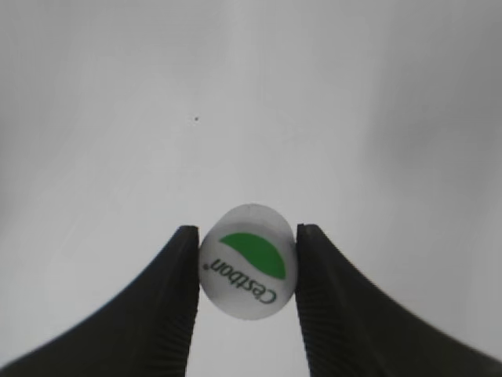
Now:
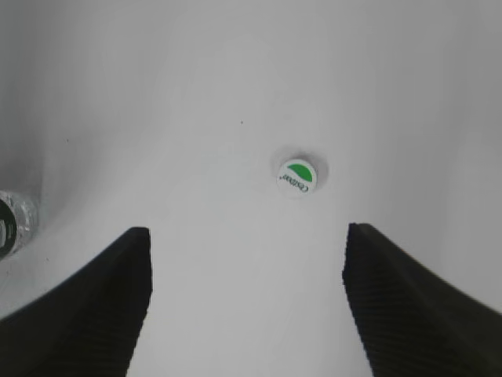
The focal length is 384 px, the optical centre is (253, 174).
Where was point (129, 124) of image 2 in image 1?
[35, 125]
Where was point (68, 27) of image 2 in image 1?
out of view
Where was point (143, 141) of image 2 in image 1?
[57, 151]
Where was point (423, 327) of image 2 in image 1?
on the gripper
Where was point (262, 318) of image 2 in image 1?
out of view
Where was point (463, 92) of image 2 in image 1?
out of view
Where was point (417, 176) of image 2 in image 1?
[465, 211]
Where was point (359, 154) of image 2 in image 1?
[378, 176]
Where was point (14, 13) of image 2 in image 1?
out of view
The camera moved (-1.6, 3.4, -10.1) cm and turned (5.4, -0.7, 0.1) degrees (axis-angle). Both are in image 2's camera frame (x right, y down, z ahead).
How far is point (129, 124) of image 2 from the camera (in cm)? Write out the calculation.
Match in image 1: (35, 125)
Lens distortion: small
Corrected for the turn = (35, 125) rotated by (-5.4, 0.7, -0.1) degrees = (43, 162)
Disparity in x = 43 - 129 = -86 px
Pixels from centre = 43 - 253 = -210 px
Depth = (focal length * move right - pixels from centre * move ahead) / disparity = (384 * (-1.6) - (-210) * (-10.1)) / (-86) = (-614.4 - 2121) / (-86) = -2735.4 / (-86) = 31.8 cm
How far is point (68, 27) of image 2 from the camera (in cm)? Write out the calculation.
Match in image 1: out of view, so can't triangulate
Estimated depth ≈ 31.8 cm
